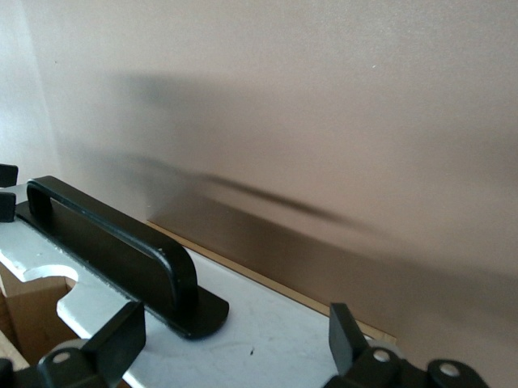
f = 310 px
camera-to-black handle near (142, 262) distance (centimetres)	18.5
